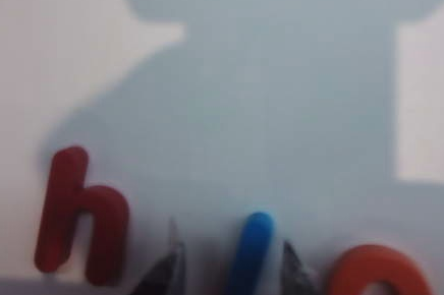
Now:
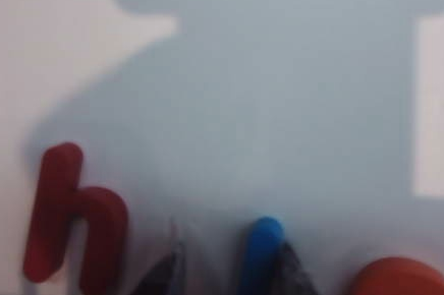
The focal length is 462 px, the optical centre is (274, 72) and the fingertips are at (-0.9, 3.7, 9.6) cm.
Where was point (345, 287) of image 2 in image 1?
[325, 273]
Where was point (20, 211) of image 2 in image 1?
[32, 207]
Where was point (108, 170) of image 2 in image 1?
[112, 170]
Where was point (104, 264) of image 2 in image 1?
[108, 255]
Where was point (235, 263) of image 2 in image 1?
[228, 254]
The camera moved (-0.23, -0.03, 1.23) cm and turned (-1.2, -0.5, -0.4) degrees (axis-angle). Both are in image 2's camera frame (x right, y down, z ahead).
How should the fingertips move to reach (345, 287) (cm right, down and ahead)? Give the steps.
In image 1: (325, 273)
Lens distortion: small
Without the rotation = (325, 273) rotated by (1.2, 0.5, 0.4) degrees = (327, 262)
Shift in y = 262 − 287 = -25 px
Pixels from centre = 262 − 72 = 190 px
Depth = (focal length × move down − pixels from centre × move ahead) / shift = (462 × (-0.03) − 190 × 1.23) / (-25) = (-13.86 − 233.7) / (-25) = -247.56 / (-25) = 9.9 cm
Right of the camera = (x − centre x) × depth / focal length = (345 − 274) × 9.9 / 462 = 1.5 cm
Down from the camera = (y − centre y) × depth / focal length = (287 − 72) × 9.9 / 462 = 4.6 cm
Offset = (right, down, depth) − fingertips = (1.5, 4.6, 9.9) − (-0.9, 3.7, 9.6) = (2.4, 0.9, 0.3) cm
Would closing now pinch that exact spot? maybe
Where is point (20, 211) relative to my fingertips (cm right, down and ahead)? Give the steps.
In image 1: (32, 207)
Lens distortion: small
Without the rotation = (32, 207) rotated by (1.2, 0.5, 0.4) degrees = (38, 194)
Shift in x = 38 − 20 = 18 px
Pixels from centre = 38 − 274 = -236 px
Depth = (focal length × move right − pixels from centre × move ahead) / shift = (462 × (-0.23) − (-236) × 1.23) / 18 = (-106.26 − (-290.28)) / 18 = 184.02 / 18 = 10.2 cm
Right of the camera = (x − centre x) × depth / focal length = (20 − 274) × 10.2 / 462 = -5.6 cm
Down from the camera = (y − centre y) × depth / focal length = (211 − 72) × 10.2 / 462 = 3.1 cm
Offset = (right, down, depth) − fingertips = (-5.6, 3.1, 10.2) − (-0.9, 3.7, 9.6) = (-4.7, -0.6, 0.6) cm
Would closing now pinch that exact spot? maybe
